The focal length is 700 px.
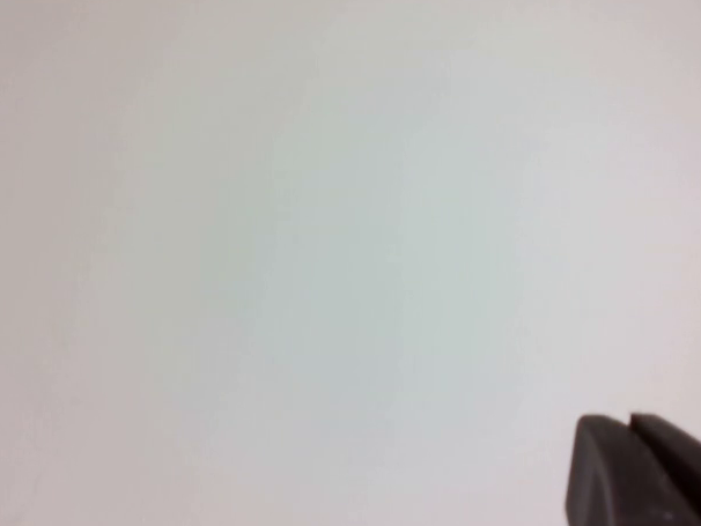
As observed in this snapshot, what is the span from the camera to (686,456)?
0.097 meters

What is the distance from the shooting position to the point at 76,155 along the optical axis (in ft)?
1.566

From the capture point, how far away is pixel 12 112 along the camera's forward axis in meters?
0.474

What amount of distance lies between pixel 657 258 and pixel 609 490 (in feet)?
1.443

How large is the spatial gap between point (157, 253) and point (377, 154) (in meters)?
0.167

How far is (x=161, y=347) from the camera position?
0.488 metres

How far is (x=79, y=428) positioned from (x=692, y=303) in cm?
43.7

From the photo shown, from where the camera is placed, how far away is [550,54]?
47.9cm

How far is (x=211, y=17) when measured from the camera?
1.551ft

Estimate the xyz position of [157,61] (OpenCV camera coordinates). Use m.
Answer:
(-0.130, -0.136, 0.474)

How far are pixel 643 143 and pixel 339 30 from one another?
221 millimetres

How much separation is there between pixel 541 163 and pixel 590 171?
0.034m

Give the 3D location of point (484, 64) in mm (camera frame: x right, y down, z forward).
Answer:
(90, -135, 479)

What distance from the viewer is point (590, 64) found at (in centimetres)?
48.0

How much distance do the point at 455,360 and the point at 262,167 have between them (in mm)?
191

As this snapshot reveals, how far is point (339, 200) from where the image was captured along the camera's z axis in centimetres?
48.3

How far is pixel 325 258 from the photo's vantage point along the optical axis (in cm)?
48.6

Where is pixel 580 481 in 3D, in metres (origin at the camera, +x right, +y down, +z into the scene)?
(0.036, 0.034, 0.111)
